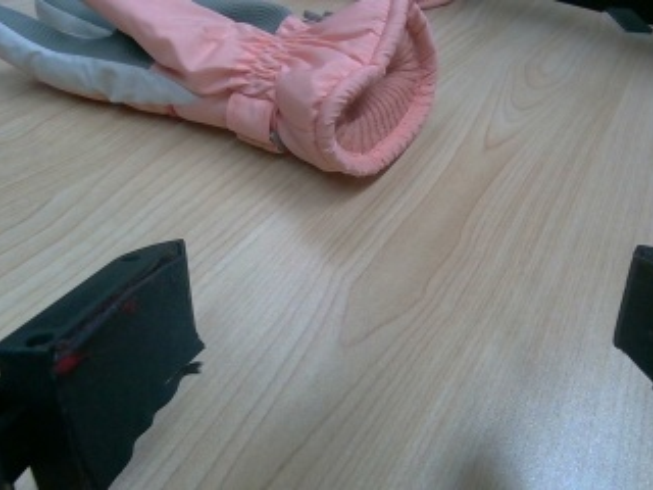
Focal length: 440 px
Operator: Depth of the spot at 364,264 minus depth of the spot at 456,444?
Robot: about 0.043m
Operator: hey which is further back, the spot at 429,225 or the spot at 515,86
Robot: the spot at 515,86
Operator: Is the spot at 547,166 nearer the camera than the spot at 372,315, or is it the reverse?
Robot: the spot at 372,315
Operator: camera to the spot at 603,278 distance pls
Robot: about 0.154m
